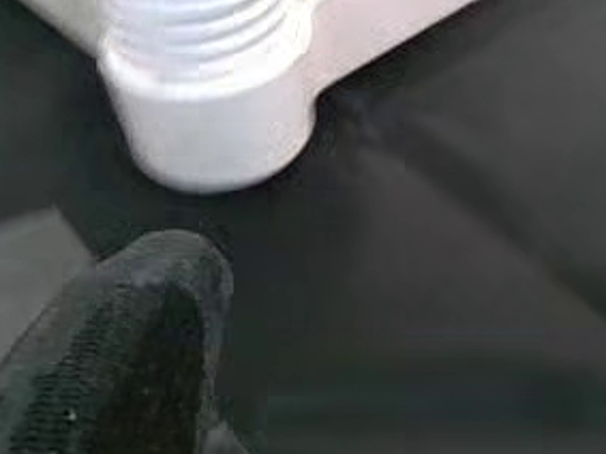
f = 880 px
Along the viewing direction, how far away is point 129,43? 0.231 m
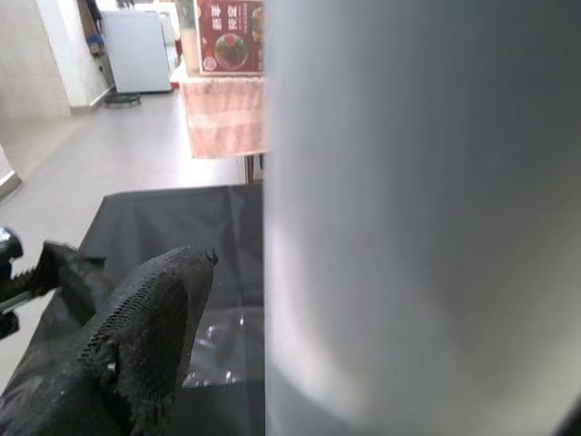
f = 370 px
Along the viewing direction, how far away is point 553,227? 0.039 m
